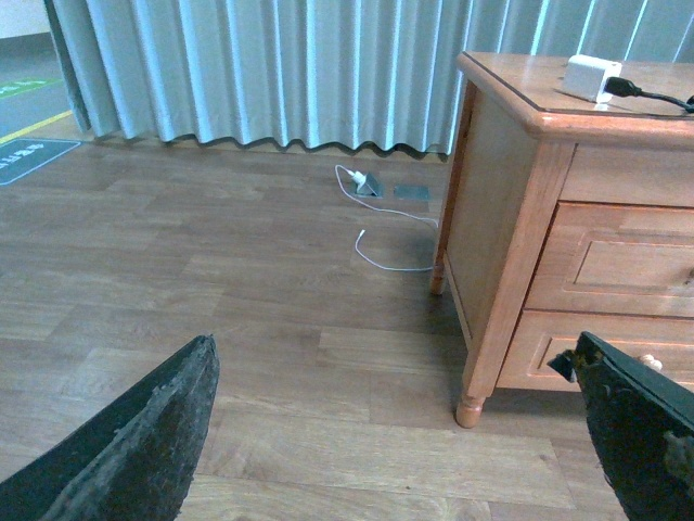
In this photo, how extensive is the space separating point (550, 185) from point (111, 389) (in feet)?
2.508

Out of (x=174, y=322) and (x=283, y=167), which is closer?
(x=174, y=322)

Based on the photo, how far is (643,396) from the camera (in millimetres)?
78

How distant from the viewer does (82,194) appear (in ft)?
4.659

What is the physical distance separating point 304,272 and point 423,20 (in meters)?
1.099

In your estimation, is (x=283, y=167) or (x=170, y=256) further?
(x=283, y=167)

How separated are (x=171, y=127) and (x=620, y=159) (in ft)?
5.863

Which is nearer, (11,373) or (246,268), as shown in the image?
(11,373)

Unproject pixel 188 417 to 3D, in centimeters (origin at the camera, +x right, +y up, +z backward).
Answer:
(-3.2, -3.0, -8.7)

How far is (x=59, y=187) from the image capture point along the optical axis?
1472 mm

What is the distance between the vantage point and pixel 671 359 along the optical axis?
585 millimetres

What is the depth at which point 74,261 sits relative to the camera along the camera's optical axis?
109.1cm

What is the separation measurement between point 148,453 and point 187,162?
70.59 inches

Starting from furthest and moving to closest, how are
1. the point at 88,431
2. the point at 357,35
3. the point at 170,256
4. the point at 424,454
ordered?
the point at 357,35
the point at 170,256
the point at 424,454
the point at 88,431

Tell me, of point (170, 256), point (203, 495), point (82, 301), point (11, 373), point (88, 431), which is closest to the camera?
point (88, 431)

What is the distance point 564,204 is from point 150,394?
0.481 metres

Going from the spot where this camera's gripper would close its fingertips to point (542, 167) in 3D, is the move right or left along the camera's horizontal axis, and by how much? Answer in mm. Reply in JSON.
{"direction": "right", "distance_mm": 191}

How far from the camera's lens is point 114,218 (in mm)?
1288

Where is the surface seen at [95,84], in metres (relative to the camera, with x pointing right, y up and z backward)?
(-1.013, 0.737, -1.731)

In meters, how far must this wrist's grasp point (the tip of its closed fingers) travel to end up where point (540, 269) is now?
0.465

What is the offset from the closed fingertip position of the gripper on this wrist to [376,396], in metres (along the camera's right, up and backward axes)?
(0.044, -0.207, -0.660)

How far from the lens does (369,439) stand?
0.686 metres

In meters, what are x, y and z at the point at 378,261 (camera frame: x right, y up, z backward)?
(0.084, 0.015, -1.134)

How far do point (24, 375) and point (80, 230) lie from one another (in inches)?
22.13

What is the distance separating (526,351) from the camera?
586 millimetres

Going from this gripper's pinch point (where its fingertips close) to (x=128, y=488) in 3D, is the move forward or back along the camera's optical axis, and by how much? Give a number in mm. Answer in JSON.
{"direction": "back", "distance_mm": 33}

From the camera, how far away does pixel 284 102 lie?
5.654 ft
